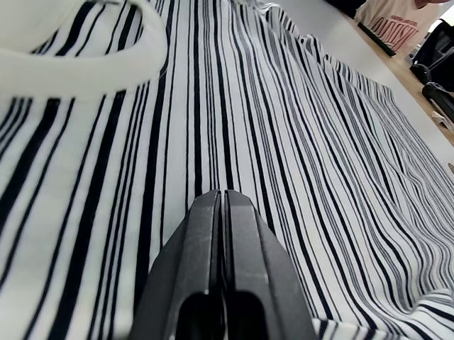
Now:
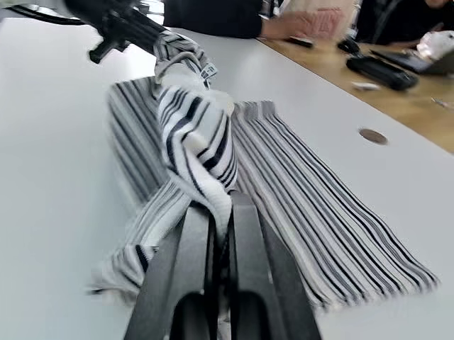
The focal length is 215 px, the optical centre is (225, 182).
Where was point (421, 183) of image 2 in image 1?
out of view
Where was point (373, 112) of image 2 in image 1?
[453, 150]
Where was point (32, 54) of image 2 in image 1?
out of view
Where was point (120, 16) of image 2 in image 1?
out of view
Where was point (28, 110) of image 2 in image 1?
out of view
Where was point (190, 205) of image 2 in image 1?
on the gripper
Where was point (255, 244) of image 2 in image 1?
on the gripper
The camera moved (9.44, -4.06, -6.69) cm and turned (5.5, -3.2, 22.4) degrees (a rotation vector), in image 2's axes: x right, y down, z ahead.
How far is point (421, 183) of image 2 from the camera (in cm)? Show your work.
In image 1: out of view, so can't triangulate
Depth ≈ 30.6 cm
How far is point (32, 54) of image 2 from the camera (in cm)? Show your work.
In image 1: out of view, so can't triangulate
Depth ≈ 42.9 cm
